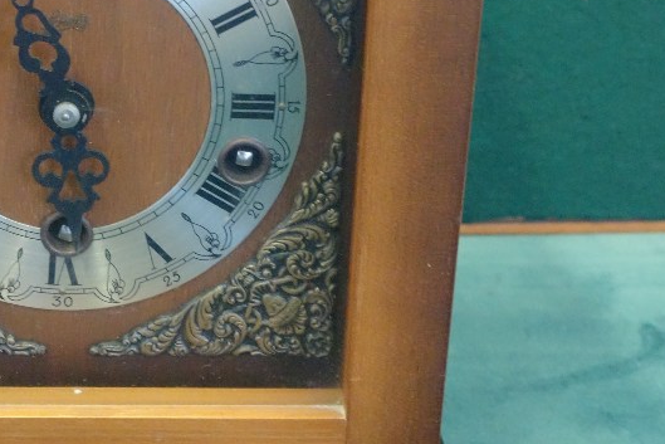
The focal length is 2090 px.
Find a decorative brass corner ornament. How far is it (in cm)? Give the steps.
Location: (264, 289)
Edge pixels: (103, 357), (341, 203)
Size in the image = √((341 − 103)² + (357 − 203)²) = 283 px
True size ≈ 7.3 cm
Depth = focal length × true size / size in the image = 2090 × 7.3 / 283 = 53.9 cm
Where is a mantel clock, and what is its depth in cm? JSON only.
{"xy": [69, 43], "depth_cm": 51.8}
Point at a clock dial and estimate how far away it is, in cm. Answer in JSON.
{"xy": [69, 87], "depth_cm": 51.8}
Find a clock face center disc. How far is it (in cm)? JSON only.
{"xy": [104, 61], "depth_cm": 52.0}
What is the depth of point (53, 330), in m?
0.544
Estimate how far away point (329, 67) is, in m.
0.521
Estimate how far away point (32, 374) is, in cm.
54.8
